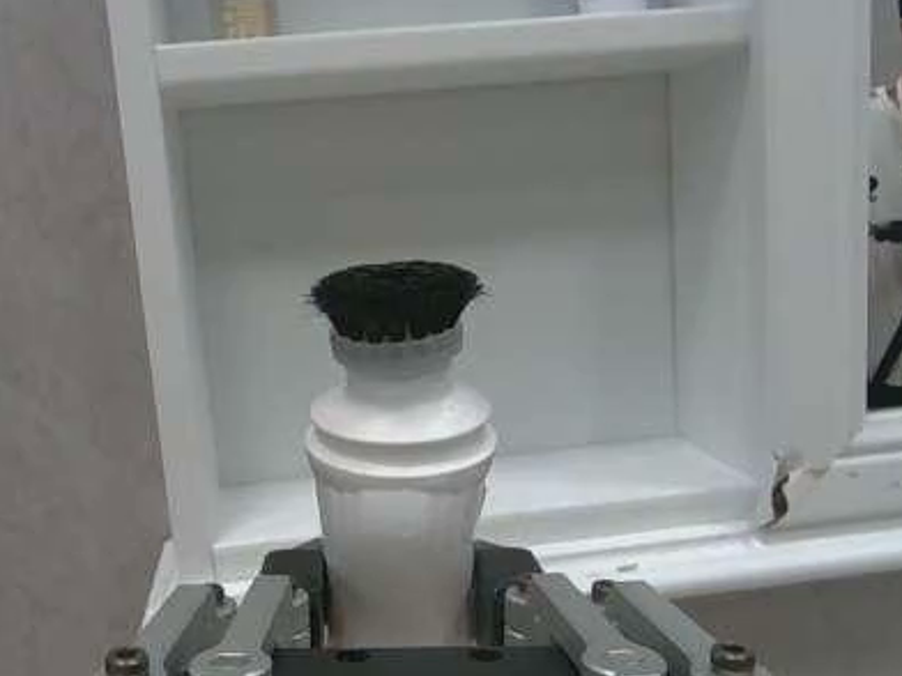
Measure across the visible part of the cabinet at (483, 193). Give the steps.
Real size ≈ 31.0 cm
Edges: (130, 193), (861, 193)
Apparent size = 861 - 130 = 731 px
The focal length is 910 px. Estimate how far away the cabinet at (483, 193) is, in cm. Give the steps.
Distance from the camera = focal length · real size / apparent size = 910 · 31.0 / 731 = 38.6 cm
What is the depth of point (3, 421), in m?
0.478
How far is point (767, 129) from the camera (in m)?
0.385
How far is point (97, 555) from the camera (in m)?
0.493
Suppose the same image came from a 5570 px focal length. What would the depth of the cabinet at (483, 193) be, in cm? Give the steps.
Distance from the camera = focal length · real size / apparent size = 5570 · 31.0 / 731 = 236.2 cm
